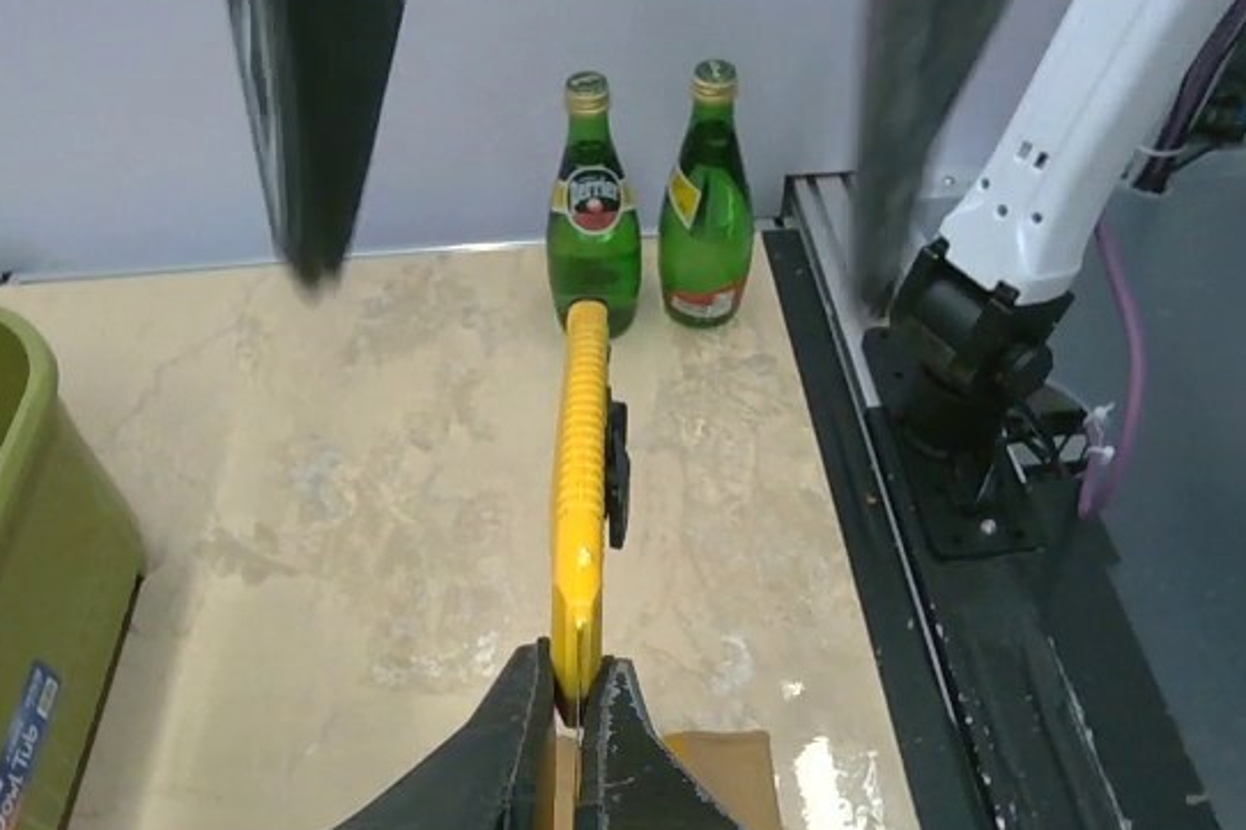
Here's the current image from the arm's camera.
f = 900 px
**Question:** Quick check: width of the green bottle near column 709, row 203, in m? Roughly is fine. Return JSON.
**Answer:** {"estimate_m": 0.05}

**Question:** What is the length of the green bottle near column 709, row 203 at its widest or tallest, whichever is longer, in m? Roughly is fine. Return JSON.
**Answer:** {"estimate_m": 0.18}

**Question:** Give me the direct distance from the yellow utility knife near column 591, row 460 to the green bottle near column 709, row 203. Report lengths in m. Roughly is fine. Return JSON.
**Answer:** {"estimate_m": 0.49}

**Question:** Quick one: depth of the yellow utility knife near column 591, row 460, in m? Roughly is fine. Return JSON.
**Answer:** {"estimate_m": 0.15}

